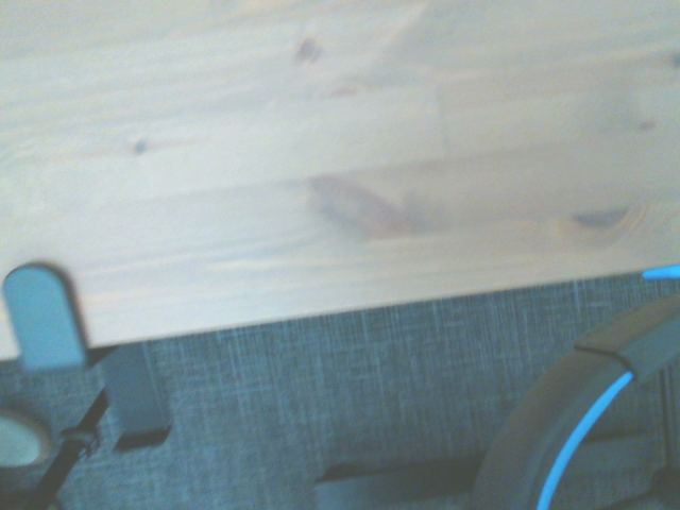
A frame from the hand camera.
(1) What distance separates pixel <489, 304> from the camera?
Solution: That's 117.4 cm.
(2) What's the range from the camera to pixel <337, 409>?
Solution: It's about 119.2 cm away.
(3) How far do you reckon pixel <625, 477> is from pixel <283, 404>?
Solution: approx 64.6 cm
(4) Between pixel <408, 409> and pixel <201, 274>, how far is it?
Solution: About 88.0 cm, straight-line.
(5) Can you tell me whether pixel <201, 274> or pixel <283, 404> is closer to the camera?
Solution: Pixel <201, 274>, by the look of it.
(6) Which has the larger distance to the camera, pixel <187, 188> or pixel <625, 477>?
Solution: I'd go with pixel <625, 477>.
